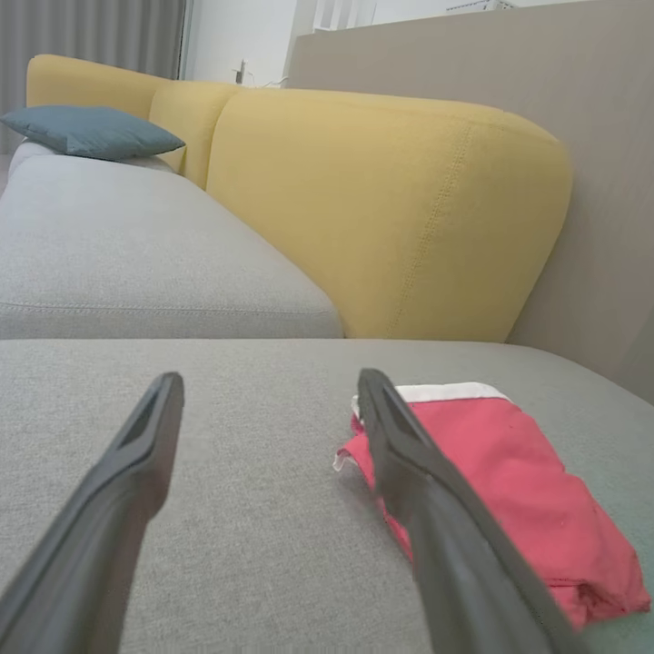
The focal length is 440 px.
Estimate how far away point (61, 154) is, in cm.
143.7
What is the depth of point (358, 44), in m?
1.278
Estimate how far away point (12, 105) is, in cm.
298.4
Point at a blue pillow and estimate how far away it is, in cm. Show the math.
Pixel: (95, 133)
Edges: (0, 120), (184, 143)
Size in pixels = √((184 − 0)² + (143 − 120)²) = 185 px
Physical size ≈ 65.9 cm
Distance from the camera = focal length × physical size / size in pixels = 440 × 65.9 / 185 = 156.7 cm
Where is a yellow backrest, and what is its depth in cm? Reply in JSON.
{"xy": [401, 192], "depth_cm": 67.3}
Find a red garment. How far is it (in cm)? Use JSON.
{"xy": [559, 528], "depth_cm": 23.7}
